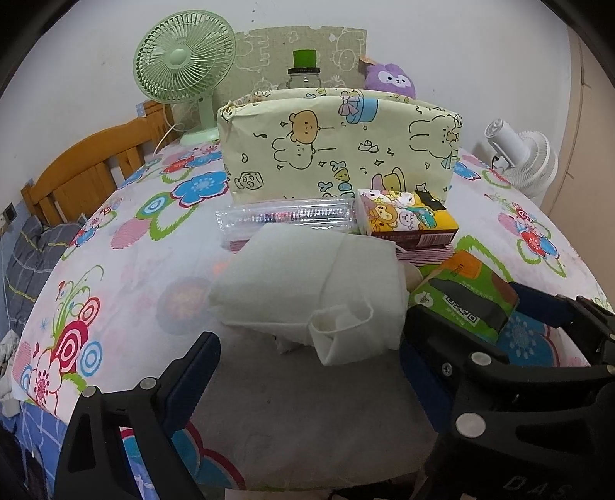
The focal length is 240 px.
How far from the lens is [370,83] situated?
1.597 ft

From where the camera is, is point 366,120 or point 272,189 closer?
point 366,120

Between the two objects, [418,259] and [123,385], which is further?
[418,259]

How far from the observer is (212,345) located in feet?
0.323

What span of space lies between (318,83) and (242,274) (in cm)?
52.6

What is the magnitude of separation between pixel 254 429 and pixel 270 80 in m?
0.710

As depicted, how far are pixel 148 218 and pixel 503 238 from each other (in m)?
0.381

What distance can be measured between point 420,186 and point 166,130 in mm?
672

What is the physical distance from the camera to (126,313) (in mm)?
132

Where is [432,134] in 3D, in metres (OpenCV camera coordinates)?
(0.098, -0.094, 0.155)

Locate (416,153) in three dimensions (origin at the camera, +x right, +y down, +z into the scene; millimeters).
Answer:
(87, -79, 166)

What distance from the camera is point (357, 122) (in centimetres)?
15.1

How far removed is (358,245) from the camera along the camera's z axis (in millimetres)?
114

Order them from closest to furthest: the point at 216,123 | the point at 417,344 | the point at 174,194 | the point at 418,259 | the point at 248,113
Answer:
1. the point at 417,344
2. the point at 248,113
3. the point at 418,259
4. the point at 174,194
5. the point at 216,123

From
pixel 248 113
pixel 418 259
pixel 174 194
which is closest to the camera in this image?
pixel 248 113

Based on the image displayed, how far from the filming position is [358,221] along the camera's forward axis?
0.568 ft

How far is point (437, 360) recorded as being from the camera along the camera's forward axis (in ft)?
0.216

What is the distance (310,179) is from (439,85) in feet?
2.352

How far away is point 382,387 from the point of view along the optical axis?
9.6 cm

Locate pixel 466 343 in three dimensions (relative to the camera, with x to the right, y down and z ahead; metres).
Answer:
(0.054, 0.031, 0.063)

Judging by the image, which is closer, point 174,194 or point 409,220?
point 409,220

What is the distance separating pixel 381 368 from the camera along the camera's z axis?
0.342 feet

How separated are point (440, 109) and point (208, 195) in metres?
0.258
